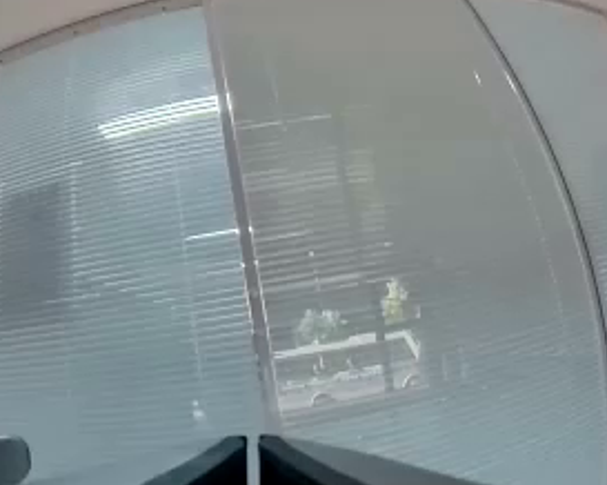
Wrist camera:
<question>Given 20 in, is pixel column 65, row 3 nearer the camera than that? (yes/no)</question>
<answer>no</answer>
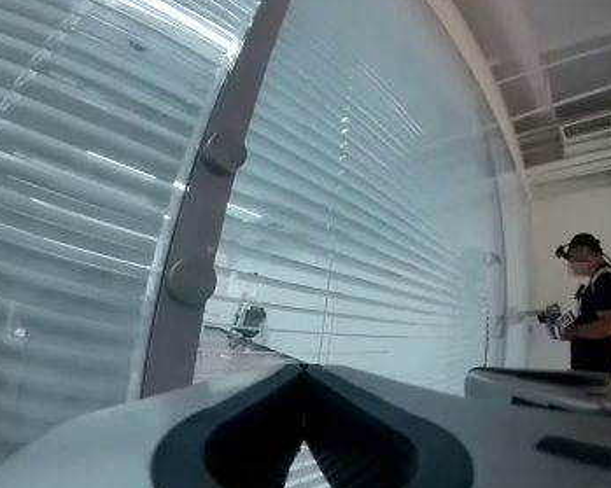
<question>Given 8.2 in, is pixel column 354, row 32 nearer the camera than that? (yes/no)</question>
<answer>no</answer>
